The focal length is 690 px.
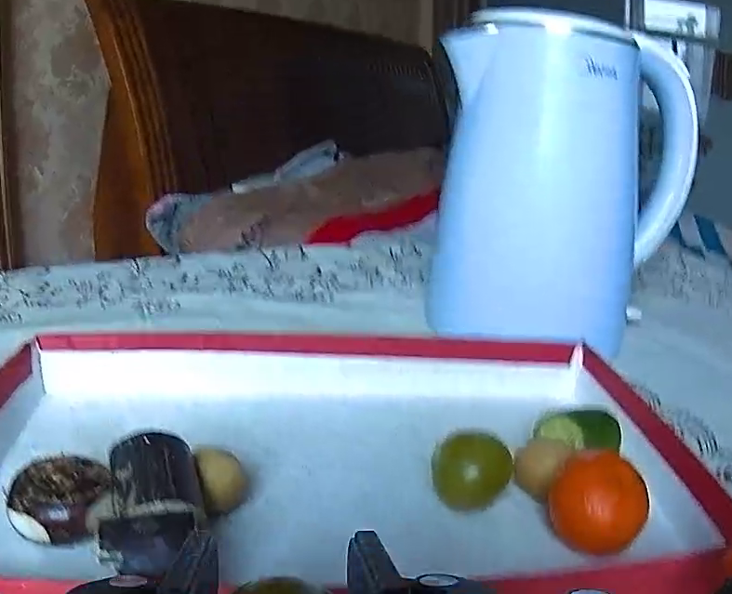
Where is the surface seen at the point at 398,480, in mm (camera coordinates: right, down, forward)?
(15, 81, 305)

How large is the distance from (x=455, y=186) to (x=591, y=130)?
0.102 m

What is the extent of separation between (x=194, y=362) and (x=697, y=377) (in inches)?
13.38

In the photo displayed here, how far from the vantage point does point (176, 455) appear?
246 mm

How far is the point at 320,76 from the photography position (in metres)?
1.804

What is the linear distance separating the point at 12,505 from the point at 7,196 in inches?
35.88

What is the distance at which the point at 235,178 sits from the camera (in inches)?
55.73

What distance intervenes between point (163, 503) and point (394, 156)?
1.712m

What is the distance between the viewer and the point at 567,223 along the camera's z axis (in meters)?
0.445

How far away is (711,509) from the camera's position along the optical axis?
0.262 meters

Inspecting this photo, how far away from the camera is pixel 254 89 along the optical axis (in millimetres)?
1502

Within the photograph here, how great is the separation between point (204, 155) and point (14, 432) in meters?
1.080

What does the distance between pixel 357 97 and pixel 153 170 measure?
972 mm

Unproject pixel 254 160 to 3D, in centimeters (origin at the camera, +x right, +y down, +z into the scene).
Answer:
(-23.5, -29.8, 147.9)

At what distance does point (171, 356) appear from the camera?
14.24 inches

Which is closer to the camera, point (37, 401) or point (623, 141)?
point (37, 401)

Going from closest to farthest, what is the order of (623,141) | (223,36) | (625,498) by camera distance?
(625,498)
(623,141)
(223,36)

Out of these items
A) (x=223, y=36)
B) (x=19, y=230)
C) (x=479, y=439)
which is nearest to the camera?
(x=479, y=439)

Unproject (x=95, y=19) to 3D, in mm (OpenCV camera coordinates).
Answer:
(-470, -516, 1127)

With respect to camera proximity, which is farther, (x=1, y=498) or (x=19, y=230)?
(x=19, y=230)

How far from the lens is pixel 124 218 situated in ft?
3.950

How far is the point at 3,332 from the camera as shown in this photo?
17.15 inches

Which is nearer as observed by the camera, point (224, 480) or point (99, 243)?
point (224, 480)
